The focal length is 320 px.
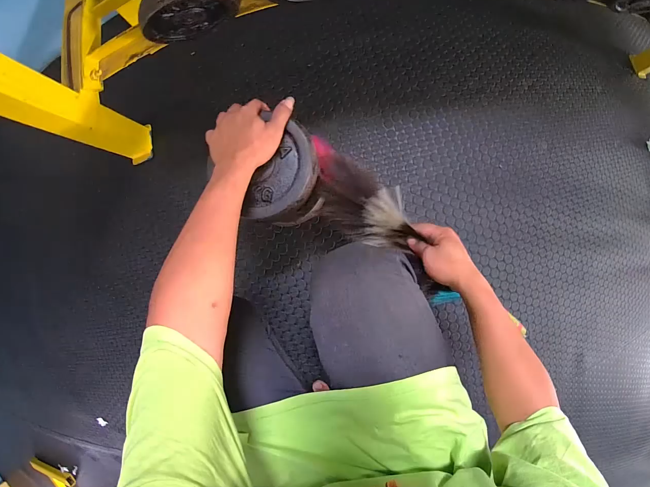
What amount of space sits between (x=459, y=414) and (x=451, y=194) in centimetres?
44.9

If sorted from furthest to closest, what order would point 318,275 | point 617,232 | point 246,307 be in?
1. point 617,232
2. point 246,307
3. point 318,275

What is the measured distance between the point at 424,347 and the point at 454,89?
569mm

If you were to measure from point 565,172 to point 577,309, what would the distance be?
1.159ft

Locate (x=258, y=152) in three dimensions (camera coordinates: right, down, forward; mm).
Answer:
(-84, -110, 373)

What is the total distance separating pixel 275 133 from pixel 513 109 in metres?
0.569

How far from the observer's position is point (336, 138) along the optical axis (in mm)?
628

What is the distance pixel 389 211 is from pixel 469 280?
145mm

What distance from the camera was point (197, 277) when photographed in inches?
11.04

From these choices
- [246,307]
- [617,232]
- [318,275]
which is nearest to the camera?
[318,275]

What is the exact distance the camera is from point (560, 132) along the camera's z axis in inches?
23.13

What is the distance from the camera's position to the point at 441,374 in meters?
0.328

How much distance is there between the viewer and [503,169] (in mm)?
598

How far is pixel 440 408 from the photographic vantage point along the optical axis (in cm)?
30.1

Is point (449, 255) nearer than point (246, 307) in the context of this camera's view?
Yes

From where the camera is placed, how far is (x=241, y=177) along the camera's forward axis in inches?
13.90

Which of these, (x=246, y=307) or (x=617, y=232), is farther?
(x=617, y=232)

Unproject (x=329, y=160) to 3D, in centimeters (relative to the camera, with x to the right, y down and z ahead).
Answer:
(0.5, -12.5, 46.6)

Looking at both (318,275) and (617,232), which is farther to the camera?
(617,232)

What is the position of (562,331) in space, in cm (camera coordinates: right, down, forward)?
(58.3, 23.3, 60.2)

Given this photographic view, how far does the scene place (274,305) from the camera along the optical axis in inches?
25.34

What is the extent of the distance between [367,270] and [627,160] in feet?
2.947

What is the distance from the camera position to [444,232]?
16.49 inches
